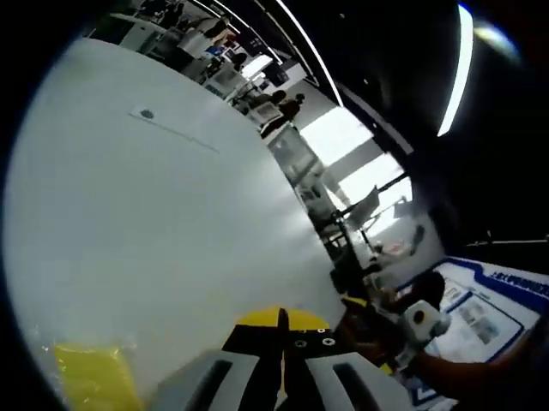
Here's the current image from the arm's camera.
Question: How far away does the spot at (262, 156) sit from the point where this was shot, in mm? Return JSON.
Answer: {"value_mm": 762}

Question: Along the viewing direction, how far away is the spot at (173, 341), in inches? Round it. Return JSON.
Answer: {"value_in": 5}

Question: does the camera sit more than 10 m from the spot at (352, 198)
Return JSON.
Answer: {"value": false}

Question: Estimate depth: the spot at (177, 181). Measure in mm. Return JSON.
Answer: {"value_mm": 271}

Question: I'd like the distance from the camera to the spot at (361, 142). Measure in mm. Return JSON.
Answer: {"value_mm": 4261}

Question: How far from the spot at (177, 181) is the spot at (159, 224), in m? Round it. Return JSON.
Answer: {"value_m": 0.10}

